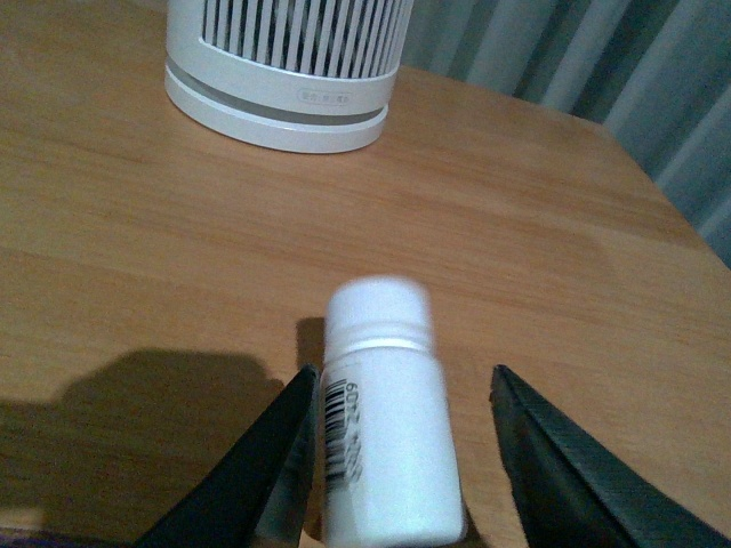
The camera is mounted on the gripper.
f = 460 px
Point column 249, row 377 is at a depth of six inches.
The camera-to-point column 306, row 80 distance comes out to ten inches.
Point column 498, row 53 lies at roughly twenty-two inches from the camera.
